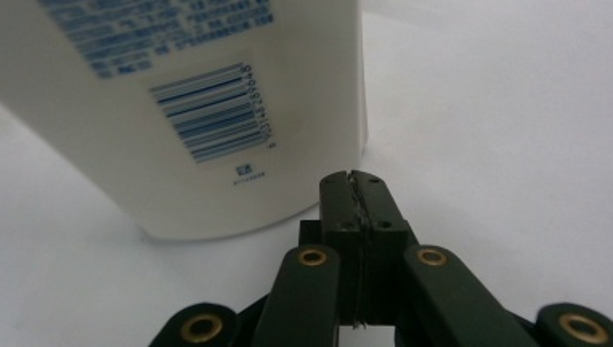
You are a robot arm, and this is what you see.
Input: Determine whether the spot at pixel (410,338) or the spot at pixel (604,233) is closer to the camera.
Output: Comparing how far the spot at pixel (410,338) and the spot at pixel (604,233) are from the camera, the nearer is the spot at pixel (410,338).
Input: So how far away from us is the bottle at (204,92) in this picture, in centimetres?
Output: In camera coordinates, the bottle at (204,92) has a depth of 8.2 centimetres.
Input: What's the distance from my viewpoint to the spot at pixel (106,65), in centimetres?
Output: Along the camera's viewing axis, the spot at pixel (106,65) is 7.2 centimetres out.
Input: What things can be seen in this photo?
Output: A white container, a black gripper and a white surface.
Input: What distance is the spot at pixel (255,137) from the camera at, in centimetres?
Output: The camera sees the spot at pixel (255,137) at a depth of 9.9 centimetres.
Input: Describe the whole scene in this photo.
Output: A white plastic container with blue printed text and a barcode stands on a plain white surface, with its top out of view. A black gripper with brass-coloured rings at its joints reaches in from the bottom of the photo, its fingers closed together.
